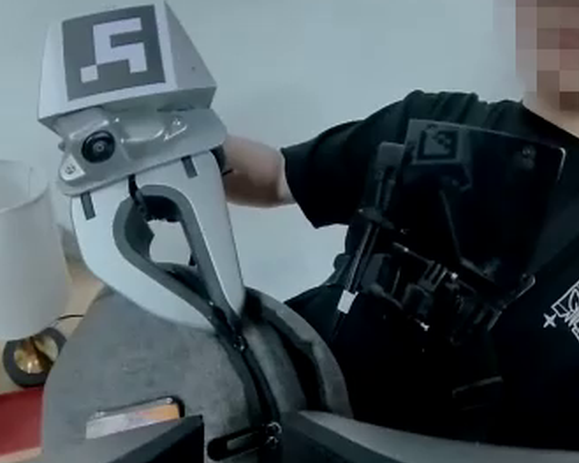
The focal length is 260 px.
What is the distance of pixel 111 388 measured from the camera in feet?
0.456

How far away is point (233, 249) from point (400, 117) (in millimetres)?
287

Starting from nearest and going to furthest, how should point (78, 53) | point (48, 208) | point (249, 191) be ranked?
point (78, 53)
point (48, 208)
point (249, 191)

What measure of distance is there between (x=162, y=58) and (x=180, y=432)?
0.580 ft

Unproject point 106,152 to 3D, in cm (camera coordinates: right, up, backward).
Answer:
(-9.3, 4.5, -12.0)

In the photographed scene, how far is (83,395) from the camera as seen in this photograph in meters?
0.138

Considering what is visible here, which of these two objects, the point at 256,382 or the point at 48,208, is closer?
the point at 256,382

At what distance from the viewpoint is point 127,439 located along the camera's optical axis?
0.062 metres

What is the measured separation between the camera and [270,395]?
120 millimetres

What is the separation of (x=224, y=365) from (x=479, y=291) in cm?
20.6

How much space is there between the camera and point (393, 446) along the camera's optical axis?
64 millimetres

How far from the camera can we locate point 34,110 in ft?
1.352

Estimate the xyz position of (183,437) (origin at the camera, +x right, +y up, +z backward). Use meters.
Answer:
(-0.036, -0.074, -0.073)

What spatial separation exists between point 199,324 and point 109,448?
78 millimetres

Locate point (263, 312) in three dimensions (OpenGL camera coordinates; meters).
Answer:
(-0.016, -0.050, -0.160)

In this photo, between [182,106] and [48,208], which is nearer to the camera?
[182,106]

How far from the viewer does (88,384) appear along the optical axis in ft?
0.472

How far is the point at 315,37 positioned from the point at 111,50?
0.561 meters

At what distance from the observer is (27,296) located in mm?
204

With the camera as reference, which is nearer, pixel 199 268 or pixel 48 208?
pixel 199 268

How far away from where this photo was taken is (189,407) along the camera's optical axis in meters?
0.125

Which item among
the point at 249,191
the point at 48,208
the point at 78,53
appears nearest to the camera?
the point at 78,53

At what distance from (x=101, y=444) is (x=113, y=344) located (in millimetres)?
130
